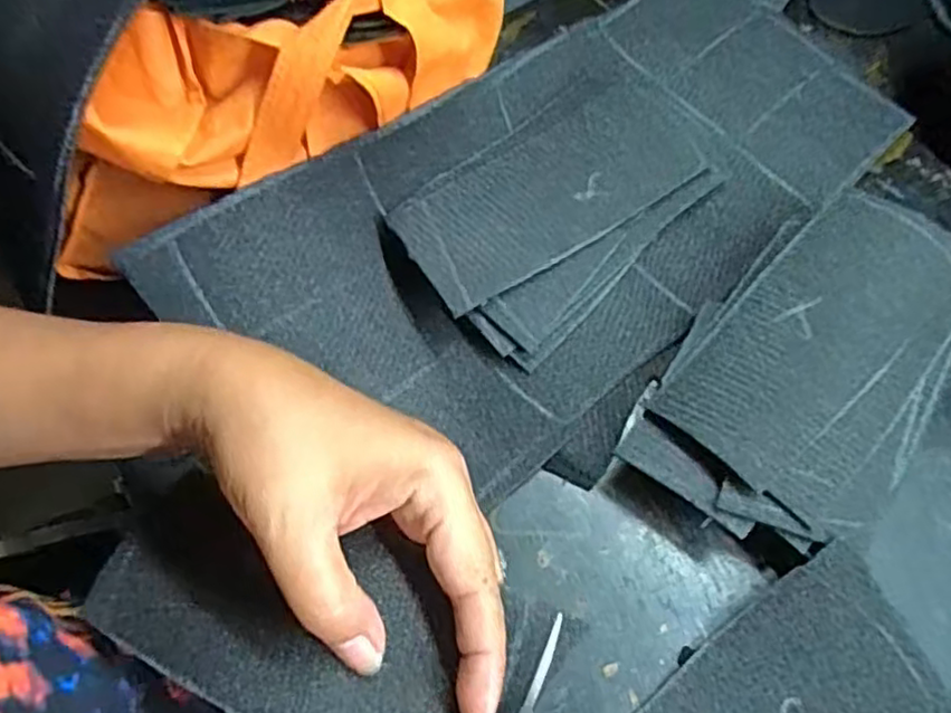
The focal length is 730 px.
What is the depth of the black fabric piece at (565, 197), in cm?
40.9
